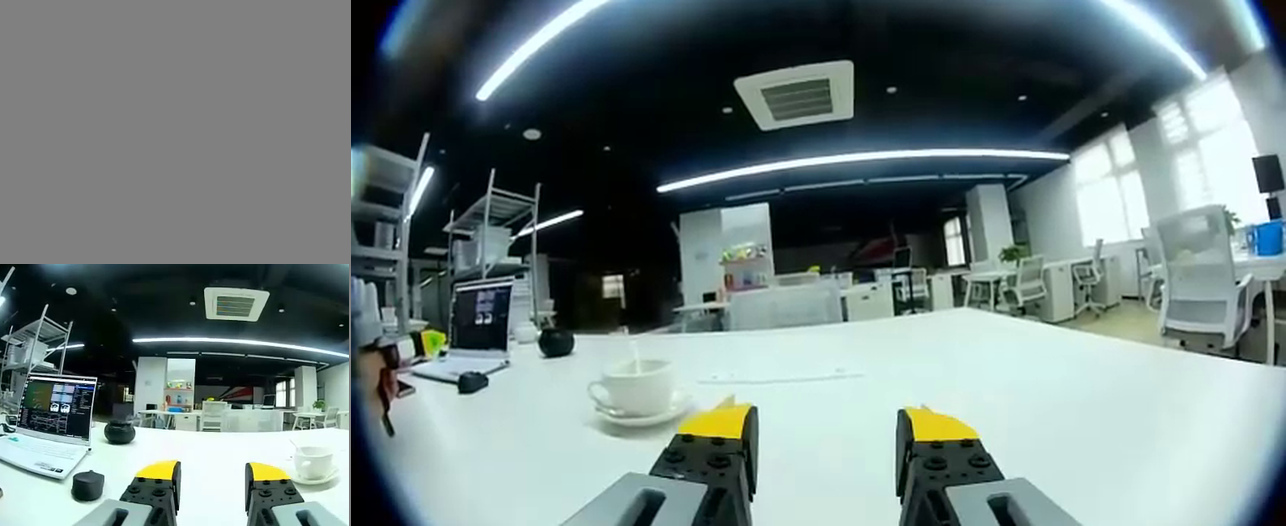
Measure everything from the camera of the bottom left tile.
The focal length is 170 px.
Between the spot at (141, 385) and the spot at (206, 512), what's closest to the camera?

the spot at (206, 512)

Please estimate how far the spot at (320, 361) lies from the white coffee cup at (313, 462). Roughly is fine.

6.3 metres

What's the depth of the spot at (340, 484) in this frame? Roughly is fine.

0.2 metres

What's the 3D distance the spot at (340, 484) to the spot at (89, 313)? Roughly is fine.

4.0 metres

distance camera the spot at (89, 313)
Roughly is fine.

3.0 metres

need distance the spot at (322, 480) to the spot at (227, 323)
Roughly is fine.

3.4 metres

Does the spot at (320, 361) lie farther from the camera than the white coffee cup at (313, 462)? (Y/N)

Y

Of the two, the spot at (322, 480) and the spot at (227, 323), which one is farther back?

the spot at (227, 323)

